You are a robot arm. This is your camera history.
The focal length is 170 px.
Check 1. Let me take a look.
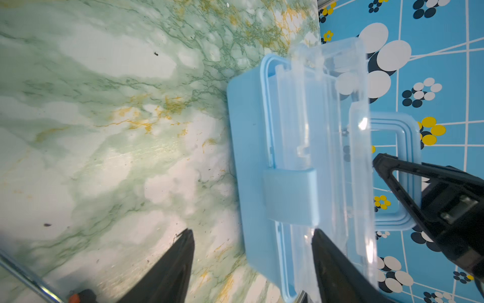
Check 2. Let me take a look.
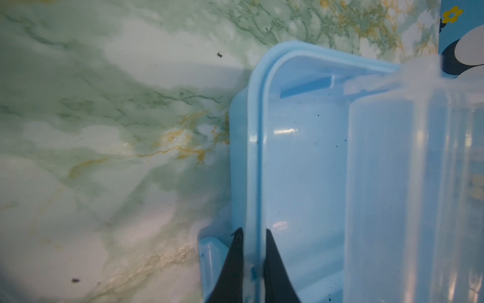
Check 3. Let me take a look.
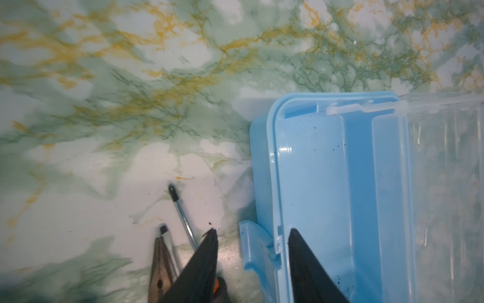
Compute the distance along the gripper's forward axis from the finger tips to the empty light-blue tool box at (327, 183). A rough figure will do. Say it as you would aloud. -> Five inches.
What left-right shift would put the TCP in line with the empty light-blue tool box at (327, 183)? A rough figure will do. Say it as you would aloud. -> Right by four inches.
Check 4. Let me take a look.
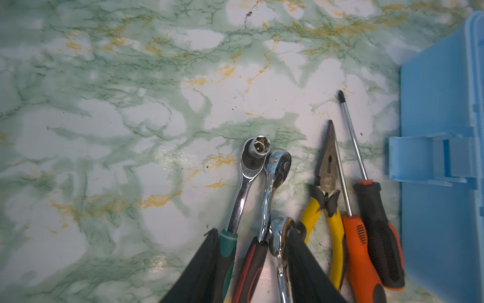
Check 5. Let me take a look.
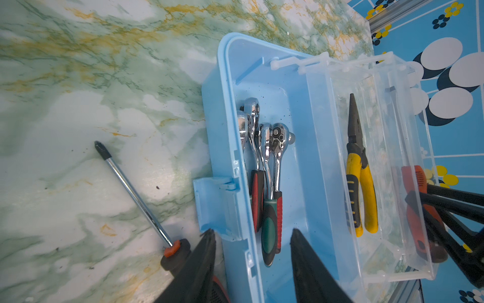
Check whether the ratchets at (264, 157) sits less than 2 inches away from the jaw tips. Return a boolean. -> False
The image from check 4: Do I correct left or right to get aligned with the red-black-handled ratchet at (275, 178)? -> Right.
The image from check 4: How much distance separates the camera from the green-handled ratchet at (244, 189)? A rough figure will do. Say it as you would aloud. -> Seven inches.
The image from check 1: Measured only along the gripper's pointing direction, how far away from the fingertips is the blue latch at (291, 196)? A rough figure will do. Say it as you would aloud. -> Two inches.
